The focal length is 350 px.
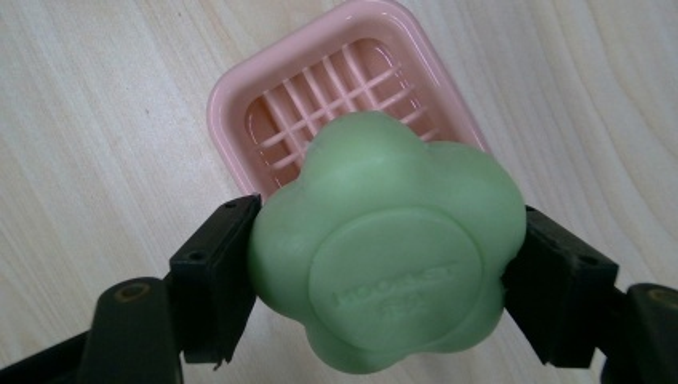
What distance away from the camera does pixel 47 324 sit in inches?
6.44

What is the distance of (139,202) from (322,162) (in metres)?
0.13

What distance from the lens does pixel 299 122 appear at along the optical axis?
140mm

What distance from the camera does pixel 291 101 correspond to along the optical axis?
0.14 meters

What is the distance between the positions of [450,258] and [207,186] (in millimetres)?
123

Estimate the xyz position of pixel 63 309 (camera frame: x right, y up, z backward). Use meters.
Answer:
(-0.130, -0.056, -0.163)

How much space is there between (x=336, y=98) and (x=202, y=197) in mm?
76

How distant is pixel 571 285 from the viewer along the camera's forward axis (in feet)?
0.21

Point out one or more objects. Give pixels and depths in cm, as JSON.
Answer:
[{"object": "green flower-shaped soap", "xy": [387, 250], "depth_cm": 6.8}, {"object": "pink soap dish", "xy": [336, 88], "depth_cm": 13.9}]

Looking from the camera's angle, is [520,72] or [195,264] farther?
[520,72]

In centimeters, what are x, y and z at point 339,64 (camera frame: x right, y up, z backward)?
(0.1, 5.0, -13.7)

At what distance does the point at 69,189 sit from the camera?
0.16 metres

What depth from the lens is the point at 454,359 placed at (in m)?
0.16

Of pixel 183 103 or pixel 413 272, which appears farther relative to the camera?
pixel 183 103

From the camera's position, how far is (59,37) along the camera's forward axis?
156 mm

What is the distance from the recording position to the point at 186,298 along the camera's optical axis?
0.07 metres

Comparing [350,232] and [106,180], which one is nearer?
[350,232]

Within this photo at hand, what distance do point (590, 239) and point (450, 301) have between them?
4.93 inches
